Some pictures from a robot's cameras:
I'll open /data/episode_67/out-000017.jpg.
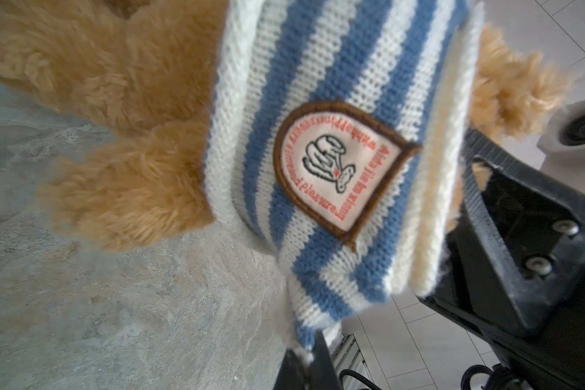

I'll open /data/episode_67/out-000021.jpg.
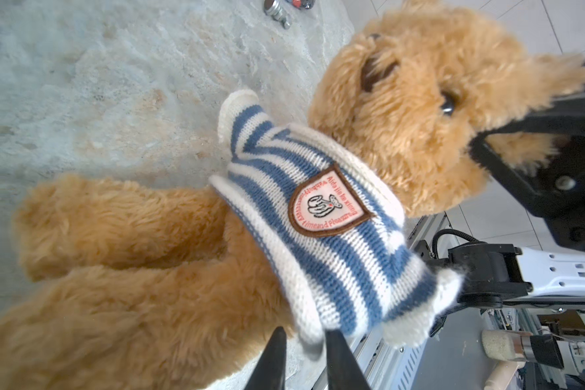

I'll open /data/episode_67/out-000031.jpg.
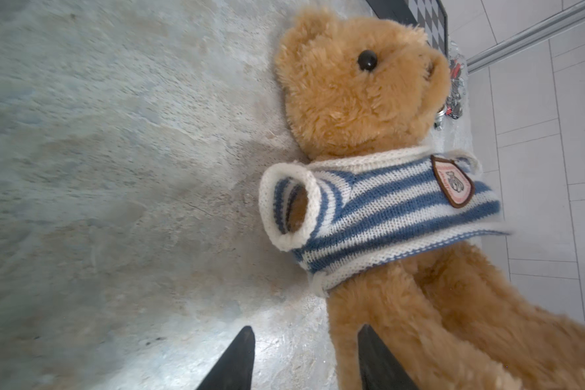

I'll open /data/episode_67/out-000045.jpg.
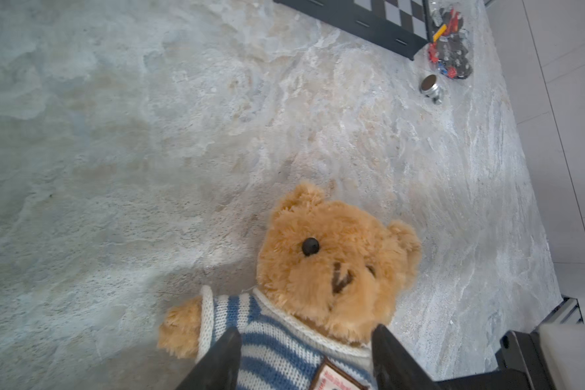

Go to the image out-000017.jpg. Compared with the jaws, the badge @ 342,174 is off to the right.
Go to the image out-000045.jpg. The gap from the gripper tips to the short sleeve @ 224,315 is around 8.8 centimeters.
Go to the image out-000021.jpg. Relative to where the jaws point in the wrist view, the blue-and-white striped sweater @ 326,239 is 3.8 centimeters up.
